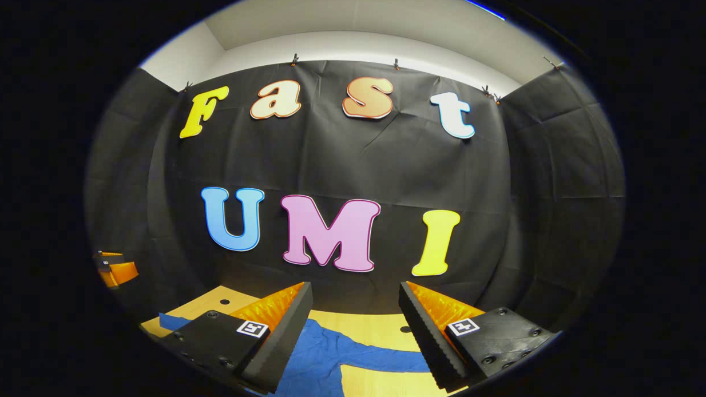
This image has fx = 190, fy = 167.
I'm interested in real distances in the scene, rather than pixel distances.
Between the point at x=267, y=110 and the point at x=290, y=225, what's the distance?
Approximately 50.9 centimeters

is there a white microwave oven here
No

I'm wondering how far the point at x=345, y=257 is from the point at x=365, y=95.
Approximately 66.2 centimeters

